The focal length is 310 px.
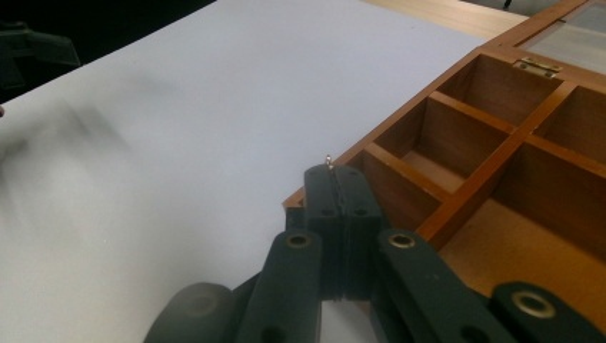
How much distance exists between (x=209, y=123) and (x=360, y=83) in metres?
0.155

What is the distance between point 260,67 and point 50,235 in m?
0.254

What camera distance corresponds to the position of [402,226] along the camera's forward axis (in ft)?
0.671

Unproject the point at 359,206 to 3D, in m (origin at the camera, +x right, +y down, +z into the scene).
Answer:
(0.015, 0.009, 0.083)

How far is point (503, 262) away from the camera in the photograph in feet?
0.594

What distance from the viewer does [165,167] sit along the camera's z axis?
0.913ft

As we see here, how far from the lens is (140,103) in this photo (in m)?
0.348

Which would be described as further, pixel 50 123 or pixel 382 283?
pixel 50 123

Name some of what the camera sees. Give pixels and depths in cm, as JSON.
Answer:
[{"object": "brass hinge", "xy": [536, 67], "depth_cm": 21.0}]

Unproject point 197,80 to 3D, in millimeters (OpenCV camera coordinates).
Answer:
(-121, -104, 358)

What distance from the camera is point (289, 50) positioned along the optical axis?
0.366 meters

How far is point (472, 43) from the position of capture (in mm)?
319

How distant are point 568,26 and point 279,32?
296 millimetres

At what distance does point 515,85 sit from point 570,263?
0.123m

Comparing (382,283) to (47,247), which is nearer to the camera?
(382,283)

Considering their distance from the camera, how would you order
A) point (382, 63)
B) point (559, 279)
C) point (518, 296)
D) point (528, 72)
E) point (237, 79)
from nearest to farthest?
point (518, 296)
point (559, 279)
point (528, 72)
point (382, 63)
point (237, 79)

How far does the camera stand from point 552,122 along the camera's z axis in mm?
208

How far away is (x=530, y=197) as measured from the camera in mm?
190
